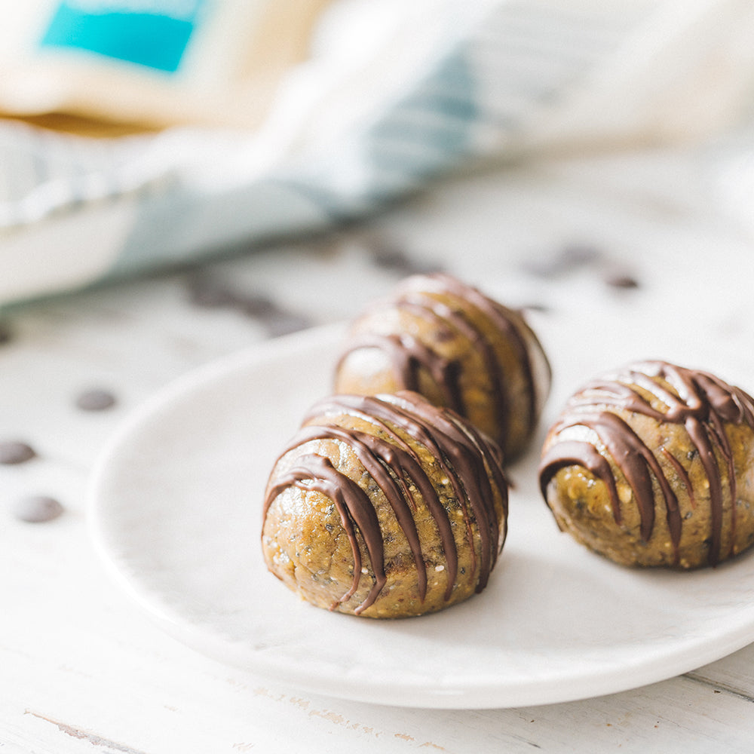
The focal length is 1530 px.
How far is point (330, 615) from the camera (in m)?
0.243
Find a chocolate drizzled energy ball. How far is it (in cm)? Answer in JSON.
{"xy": [386, 507], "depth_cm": 23.6}
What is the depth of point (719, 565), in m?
0.249
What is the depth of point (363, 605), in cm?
23.9
